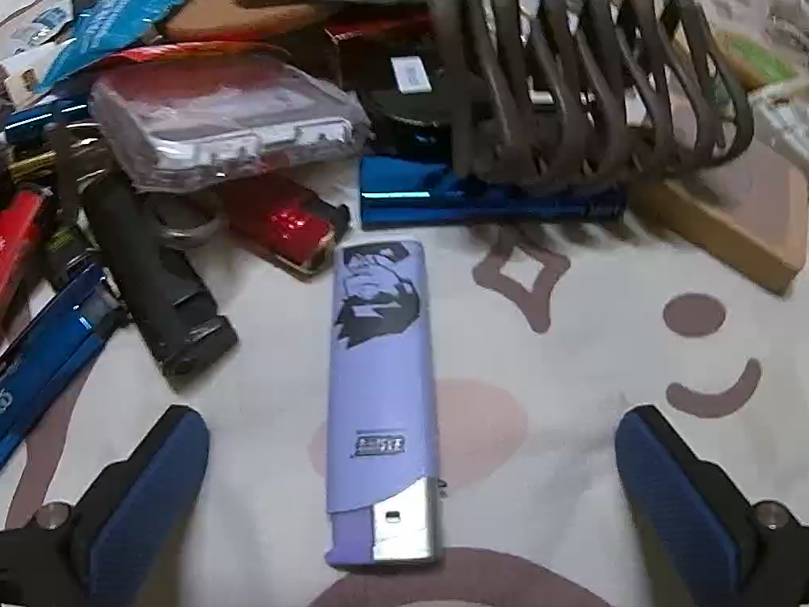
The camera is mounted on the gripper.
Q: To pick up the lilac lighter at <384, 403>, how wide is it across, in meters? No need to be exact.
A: 0.02 metres
